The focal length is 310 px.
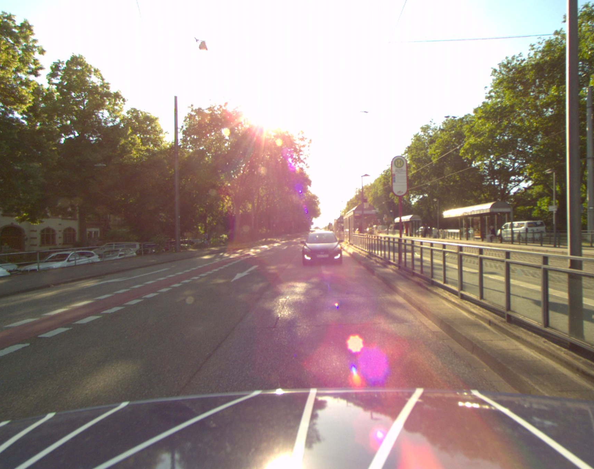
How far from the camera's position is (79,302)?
8649 millimetres

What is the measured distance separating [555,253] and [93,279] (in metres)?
20.2

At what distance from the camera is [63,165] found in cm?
2997

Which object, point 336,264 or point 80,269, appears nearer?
point 336,264

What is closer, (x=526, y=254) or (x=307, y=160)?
(x=526, y=254)

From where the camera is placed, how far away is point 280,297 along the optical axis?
26.2ft

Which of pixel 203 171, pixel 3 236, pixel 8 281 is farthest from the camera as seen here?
pixel 3 236

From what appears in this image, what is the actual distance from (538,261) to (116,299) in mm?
16821

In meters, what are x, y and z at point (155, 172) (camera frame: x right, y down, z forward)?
(-14.94, -6.71, 34.52)

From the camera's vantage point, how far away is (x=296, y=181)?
48143 millimetres

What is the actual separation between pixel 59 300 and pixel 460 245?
2487cm

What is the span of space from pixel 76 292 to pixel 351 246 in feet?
55.6

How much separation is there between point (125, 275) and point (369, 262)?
10539 mm

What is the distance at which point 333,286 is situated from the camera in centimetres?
920

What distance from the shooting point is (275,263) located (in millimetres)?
16139

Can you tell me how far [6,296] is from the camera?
934 cm

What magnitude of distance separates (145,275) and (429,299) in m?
11.4

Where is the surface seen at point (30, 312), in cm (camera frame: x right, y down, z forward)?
(-620, 182, 776)

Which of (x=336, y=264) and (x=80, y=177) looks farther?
(x=80, y=177)

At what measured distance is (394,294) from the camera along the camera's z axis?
730 centimetres

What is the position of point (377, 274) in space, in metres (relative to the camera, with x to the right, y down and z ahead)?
(2.71, 1.30, 10.15)

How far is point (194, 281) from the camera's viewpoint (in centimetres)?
1129

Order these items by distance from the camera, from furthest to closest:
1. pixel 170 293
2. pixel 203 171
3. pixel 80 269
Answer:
pixel 203 171, pixel 80 269, pixel 170 293
